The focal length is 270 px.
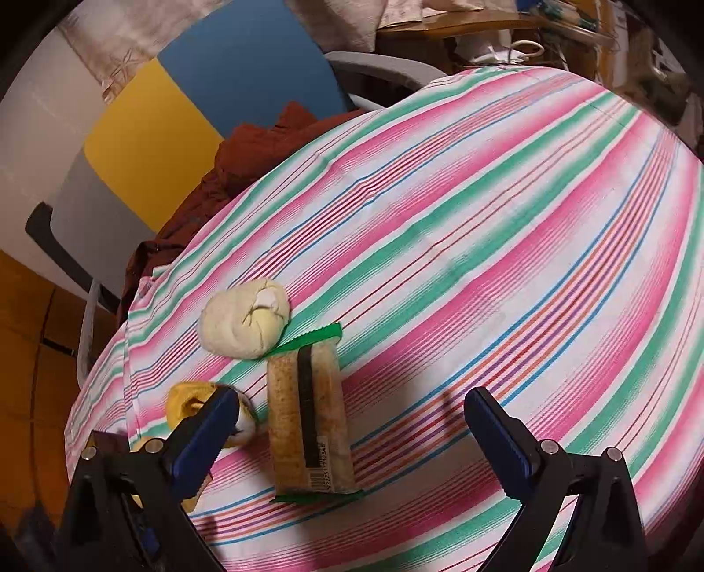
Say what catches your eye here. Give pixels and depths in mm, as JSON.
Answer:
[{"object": "pale sock ball", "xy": [244, 319], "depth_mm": 170}, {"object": "chair", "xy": [154, 132], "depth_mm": 494}, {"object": "rust-brown garment", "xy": [247, 150], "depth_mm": 289}, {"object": "wrapped bar", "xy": [308, 431], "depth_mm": 145}, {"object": "mustard sock ball", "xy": [189, 401], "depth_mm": 138}]

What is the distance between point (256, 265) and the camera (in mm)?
240

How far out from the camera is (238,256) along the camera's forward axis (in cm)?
25.8

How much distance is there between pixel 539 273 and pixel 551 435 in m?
0.100

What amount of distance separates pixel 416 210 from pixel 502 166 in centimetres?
9.2

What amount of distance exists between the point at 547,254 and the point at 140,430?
0.426 metres

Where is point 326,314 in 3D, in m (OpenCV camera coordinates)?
(-0.018, 0.005, 0.194)

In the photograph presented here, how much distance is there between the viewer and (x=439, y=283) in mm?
170

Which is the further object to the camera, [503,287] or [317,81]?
[317,81]

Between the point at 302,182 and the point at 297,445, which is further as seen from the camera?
the point at 302,182

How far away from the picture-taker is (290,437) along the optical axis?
0.483 feet

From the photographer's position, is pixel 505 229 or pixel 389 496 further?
pixel 505 229

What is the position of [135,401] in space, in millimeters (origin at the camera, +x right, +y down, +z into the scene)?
(-262, 113, 236)

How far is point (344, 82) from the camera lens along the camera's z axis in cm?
59.2

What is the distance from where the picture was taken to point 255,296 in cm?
17.5

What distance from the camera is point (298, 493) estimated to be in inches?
5.34

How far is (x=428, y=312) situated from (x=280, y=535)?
0.621 ft

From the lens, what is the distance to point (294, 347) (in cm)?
17.6
